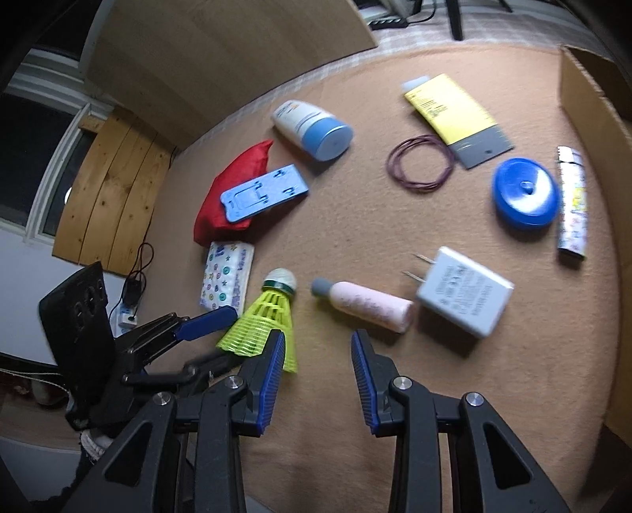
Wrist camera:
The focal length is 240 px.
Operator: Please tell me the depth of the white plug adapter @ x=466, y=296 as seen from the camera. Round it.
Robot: 11 cm
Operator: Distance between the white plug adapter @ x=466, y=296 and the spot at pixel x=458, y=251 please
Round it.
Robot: 4 cm
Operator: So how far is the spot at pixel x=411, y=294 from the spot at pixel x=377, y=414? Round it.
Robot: 10 cm
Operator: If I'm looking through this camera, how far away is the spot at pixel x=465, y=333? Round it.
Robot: 13 cm
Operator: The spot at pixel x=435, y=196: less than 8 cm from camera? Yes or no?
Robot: no
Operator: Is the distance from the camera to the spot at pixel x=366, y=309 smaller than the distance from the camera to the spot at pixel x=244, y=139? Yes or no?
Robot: yes
